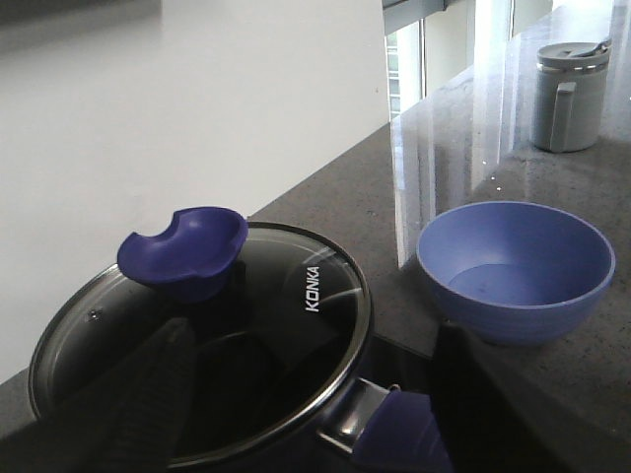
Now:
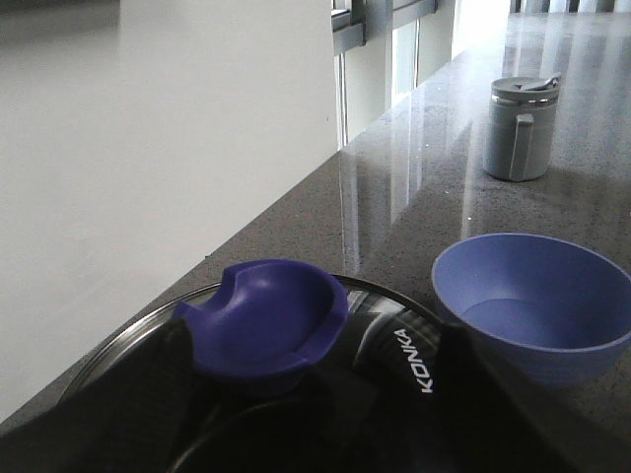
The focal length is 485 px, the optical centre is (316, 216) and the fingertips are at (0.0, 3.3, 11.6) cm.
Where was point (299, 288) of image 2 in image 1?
[218, 228]
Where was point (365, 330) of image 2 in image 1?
[293, 266]
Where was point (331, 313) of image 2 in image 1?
[229, 245]
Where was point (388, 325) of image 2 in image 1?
[312, 264]
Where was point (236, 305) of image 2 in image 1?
[174, 238]
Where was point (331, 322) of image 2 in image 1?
[227, 251]
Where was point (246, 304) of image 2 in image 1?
[180, 237]
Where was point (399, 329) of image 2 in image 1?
[314, 266]
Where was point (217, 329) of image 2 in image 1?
[155, 253]
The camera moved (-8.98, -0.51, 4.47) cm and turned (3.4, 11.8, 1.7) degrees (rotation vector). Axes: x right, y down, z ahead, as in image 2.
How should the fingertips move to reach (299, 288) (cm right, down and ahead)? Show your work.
In image 1: (218, 228)
Lens distortion: small
Corrected for the turn = (218, 228) rotated by (-3.4, -11.8, -1.7) degrees = (108, 263)
Shift in x = 108 - 299 = -191 px
Pixels from centre = 108 - 316 = -208 px
Depth = (focal length * move right - pixels from centre * move ahead) / shift = (485 * (-8.98) - (-208) * 4.47) / (-191) = (-4355.3 - (-929.76)) / (-191) = -3425.54 / (-191) = 17.9 cm
Right of the camera = (x - centre x) * depth / focal length = (299 - 316) * 17.9 / 485 = -0.6 cm
Down from the camera = (y - centre y) * depth / focal length = (288 - 216) * 17.9 / 485 = 2.7 cm
From the fingertips = (right, down, depth) - fingertips = (-0.6, 2.7, 17.9) - (0.0, 3.3, 11.6) = (-0.6, -0.6, 6.3) cm
Between the fingers? no
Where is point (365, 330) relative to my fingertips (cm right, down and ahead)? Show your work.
In image 1: (293, 266)
Lens distortion: small
Corrected for the turn = (293, 266) rotated by (-3.4, -11.8, -1.7) degrees = (192, 300)
Shift in x = 192 - 365 = -173 px
Pixels from centre = 192 - 316 = -124 px
Depth = (focal length * move right - pixels from centre * move ahead) / shift = (485 * (-8.98) - (-124) * 4.47) / (-173) = (-4355.3 - (-554.28)) / (-173) = -3801.02 / (-173) = 22.0 cm
Right of the camera = (x - centre x) * depth / focal length = (365 - 316) * 22.0 / 485 = 2.2 cm
Down from the camera = (y - centre y) * depth / focal length = (330 - 216) * 22.0 / 485 = 5.2 cm
From the fingertips = (right, down, depth) - fingertips = (2.2, 5.2, 22.0) - (0.0, 3.3, 11.6) = (2.2, 1.9, 10.4) cm
Between the fingers? no
